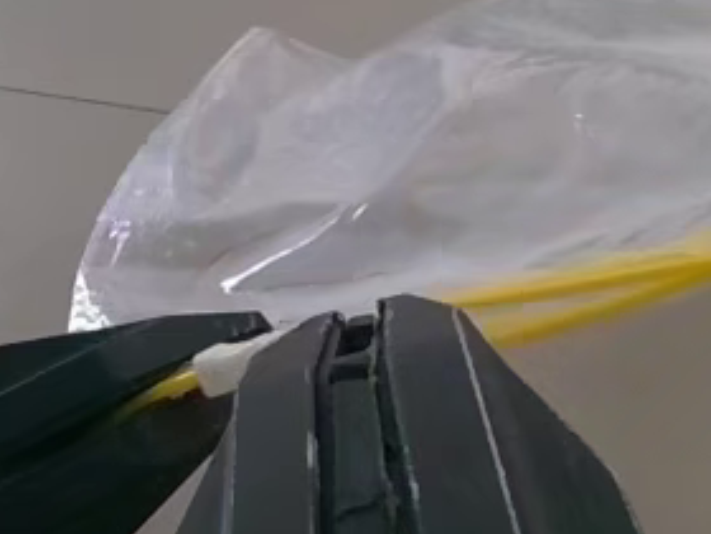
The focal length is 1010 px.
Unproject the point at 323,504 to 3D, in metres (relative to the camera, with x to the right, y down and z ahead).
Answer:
(-0.002, 0.016, 0.069)

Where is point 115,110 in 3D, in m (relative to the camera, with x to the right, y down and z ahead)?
(-0.074, -0.048, 0.305)

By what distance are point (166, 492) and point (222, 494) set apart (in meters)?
0.06

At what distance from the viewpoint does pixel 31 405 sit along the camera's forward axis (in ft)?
0.40

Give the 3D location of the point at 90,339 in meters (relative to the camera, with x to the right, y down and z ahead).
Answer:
(-0.034, 0.009, 0.127)

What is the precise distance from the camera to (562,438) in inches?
2.87

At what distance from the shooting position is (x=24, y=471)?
12.2 cm

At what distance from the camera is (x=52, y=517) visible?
0.403 ft

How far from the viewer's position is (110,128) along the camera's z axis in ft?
0.98

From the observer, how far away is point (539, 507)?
65 millimetres

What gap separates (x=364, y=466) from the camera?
2.81 inches

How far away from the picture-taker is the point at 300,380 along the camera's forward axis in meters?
0.08

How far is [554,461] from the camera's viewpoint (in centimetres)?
7.0
